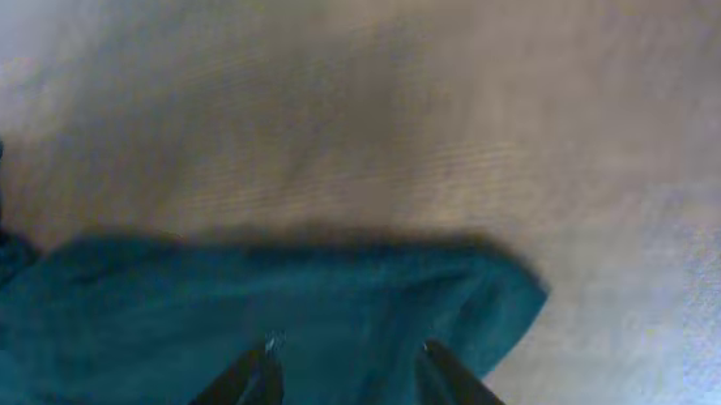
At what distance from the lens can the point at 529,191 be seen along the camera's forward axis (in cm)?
15.6

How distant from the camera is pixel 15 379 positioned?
288 millimetres

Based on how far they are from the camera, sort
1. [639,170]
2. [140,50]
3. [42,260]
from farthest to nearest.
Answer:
[42,260], [140,50], [639,170]

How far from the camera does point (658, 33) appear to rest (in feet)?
0.457

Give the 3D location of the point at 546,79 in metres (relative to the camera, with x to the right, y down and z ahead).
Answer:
(0.066, -0.044, 0.153)

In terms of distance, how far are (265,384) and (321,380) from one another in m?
0.112

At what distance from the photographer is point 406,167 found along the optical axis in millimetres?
174

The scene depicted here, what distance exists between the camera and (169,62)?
0.734 feet

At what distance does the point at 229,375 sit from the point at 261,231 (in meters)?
0.134

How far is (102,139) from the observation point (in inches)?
9.71

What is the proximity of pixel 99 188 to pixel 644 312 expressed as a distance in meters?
0.277

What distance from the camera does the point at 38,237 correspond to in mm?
276

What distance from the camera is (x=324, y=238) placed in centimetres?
18.9

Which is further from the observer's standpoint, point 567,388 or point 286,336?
point 286,336

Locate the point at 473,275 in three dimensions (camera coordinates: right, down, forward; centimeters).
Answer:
(4.3, 2.8, 16.2)

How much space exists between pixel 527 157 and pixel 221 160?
14.2 centimetres

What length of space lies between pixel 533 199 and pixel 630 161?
0.032m

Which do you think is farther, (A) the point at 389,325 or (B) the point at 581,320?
(A) the point at 389,325

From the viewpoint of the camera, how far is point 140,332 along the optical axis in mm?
236

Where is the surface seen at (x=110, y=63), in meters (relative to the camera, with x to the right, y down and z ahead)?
(-0.147, -0.081, 0.242)

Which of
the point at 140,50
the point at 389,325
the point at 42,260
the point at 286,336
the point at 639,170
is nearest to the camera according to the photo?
the point at 639,170

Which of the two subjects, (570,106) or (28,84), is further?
(28,84)

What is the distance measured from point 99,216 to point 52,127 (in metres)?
0.073
